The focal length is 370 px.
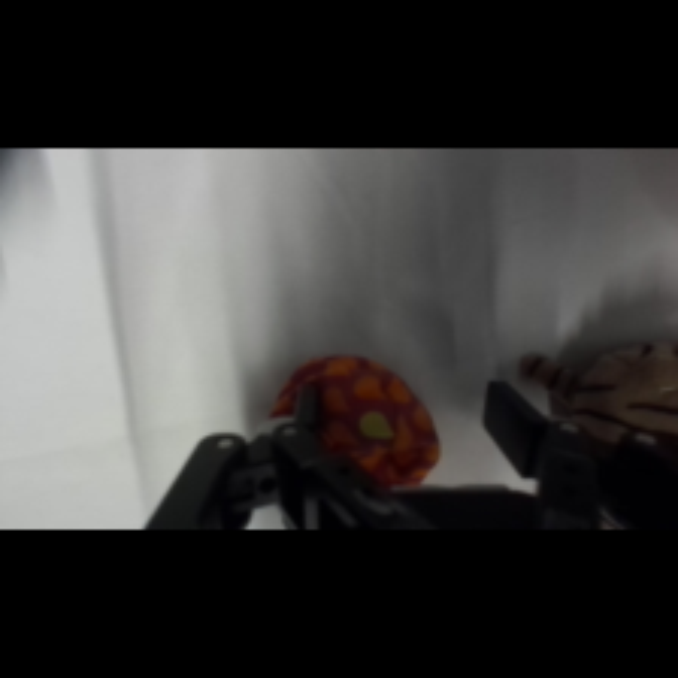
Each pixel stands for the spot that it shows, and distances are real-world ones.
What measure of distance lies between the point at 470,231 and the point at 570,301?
0.06 m

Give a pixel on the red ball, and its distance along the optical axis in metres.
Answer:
(361,428), 0.145 metres

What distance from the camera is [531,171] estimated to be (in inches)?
6.16

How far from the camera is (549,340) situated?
16.7 cm

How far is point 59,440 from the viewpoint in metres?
0.19

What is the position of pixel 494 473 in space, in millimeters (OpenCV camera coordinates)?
(75, 63, 178)

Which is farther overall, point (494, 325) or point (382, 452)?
point (494, 325)

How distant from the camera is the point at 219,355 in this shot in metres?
0.18

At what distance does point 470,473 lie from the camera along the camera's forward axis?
0.18 m

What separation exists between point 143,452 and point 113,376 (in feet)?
0.14

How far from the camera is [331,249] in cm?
16.6

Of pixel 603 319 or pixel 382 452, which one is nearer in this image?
pixel 382 452

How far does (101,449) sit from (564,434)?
20.7cm

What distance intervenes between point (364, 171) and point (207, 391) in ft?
0.42

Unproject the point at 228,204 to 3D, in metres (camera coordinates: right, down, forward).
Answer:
(-0.051, -0.063, 0.166)

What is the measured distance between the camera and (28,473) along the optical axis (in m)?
0.19

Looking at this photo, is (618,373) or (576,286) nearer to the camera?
(618,373)

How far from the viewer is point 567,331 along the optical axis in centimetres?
16.6
